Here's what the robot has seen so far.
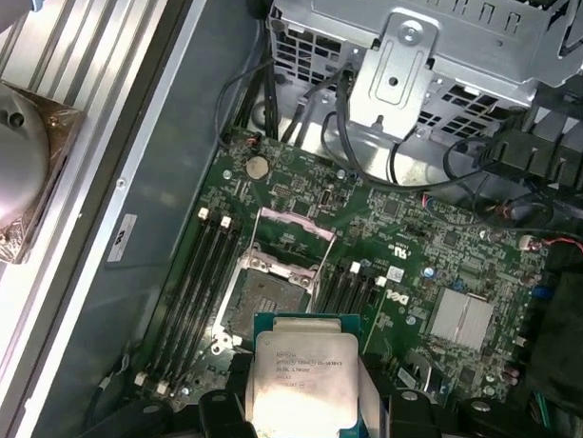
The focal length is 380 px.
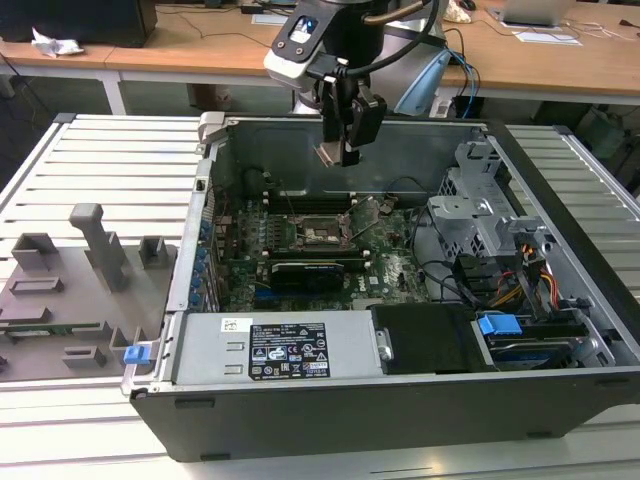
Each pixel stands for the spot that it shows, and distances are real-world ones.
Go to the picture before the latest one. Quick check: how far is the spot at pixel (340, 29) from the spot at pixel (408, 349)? 26.1cm.
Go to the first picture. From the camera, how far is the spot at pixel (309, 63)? 31.3cm.
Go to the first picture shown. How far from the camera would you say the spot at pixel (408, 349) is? 32.4cm.
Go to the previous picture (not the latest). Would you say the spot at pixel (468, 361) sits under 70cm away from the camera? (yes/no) Yes.
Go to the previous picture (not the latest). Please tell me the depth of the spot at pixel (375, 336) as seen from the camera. 32.4cm.
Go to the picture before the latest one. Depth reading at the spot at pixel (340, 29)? 26.4cm.
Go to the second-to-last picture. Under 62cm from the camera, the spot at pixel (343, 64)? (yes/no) Yes.
